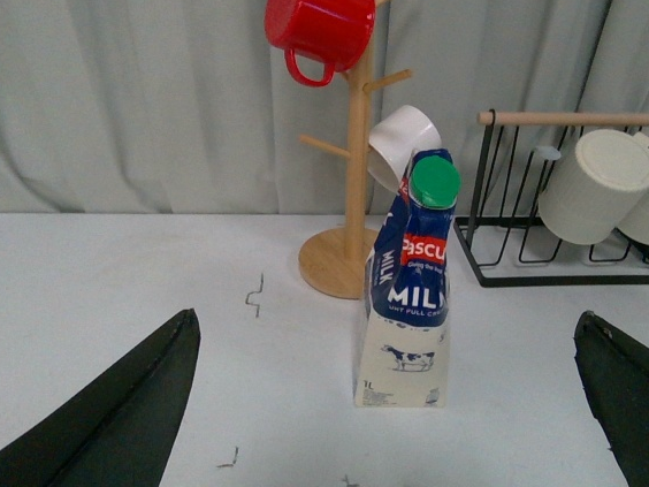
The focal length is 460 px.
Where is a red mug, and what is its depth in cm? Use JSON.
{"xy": [320, 15], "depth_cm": 35.6}
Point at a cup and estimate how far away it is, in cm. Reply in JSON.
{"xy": [598, 181], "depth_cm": 41.6}
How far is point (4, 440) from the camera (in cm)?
34.8
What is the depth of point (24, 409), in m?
0.372
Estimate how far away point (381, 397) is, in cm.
37.1
